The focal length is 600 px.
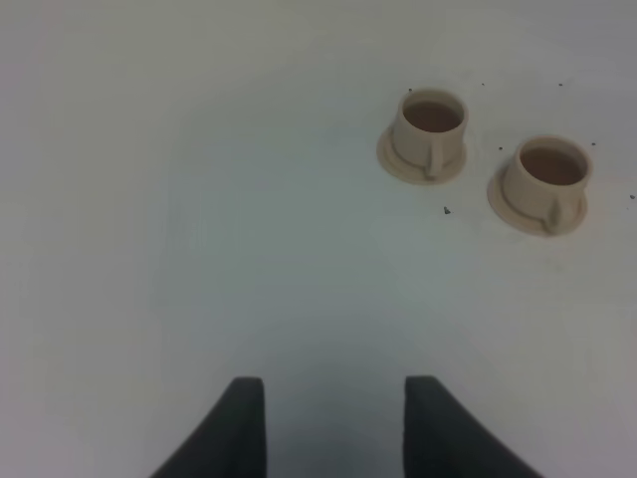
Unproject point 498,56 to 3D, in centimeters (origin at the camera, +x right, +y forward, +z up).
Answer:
(16.3, 56.9, 17.5)

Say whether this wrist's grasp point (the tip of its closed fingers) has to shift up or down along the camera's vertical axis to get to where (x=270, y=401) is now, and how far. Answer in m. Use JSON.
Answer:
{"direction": "down", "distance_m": 0.067}

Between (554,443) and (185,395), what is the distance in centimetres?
22.3

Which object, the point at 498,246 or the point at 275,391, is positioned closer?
the point at 275,391

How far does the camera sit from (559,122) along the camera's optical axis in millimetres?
519

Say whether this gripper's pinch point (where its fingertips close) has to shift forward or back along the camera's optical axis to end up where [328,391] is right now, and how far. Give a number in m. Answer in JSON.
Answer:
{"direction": "forward", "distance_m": 0.252}

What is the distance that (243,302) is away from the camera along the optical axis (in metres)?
0.412

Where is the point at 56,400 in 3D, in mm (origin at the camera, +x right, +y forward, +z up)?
(-163, 372, -96)

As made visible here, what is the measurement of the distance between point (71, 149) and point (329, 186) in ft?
0.697

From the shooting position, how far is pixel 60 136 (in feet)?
1.645

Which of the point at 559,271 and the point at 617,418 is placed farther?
the point at 559,271

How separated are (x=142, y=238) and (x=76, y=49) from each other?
23.7 centimetres

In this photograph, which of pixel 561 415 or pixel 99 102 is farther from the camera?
pixel 99 102

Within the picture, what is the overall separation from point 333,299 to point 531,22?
0.373 metres

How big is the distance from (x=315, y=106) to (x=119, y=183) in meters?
0.176

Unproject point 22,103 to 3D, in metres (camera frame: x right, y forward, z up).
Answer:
(-0.259, 0.524, 0.120)

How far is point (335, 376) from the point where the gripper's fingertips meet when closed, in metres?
0.263

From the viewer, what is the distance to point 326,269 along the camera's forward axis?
0.428 m

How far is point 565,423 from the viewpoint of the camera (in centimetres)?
36.6

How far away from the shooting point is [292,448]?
13.97 inches

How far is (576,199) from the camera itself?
428 mm

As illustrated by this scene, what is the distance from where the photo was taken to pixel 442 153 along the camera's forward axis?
45.4 cm

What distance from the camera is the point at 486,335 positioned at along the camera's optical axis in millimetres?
399

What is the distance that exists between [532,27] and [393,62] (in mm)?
150

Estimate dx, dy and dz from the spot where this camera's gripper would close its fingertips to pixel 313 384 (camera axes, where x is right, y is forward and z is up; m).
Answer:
(-0.010, 0.254, -0.059)

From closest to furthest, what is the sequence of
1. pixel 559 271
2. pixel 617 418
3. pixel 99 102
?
pixel 617 418
pixel 559 271
pixel 99 102

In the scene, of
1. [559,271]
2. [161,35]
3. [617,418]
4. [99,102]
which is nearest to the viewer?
[617,418]
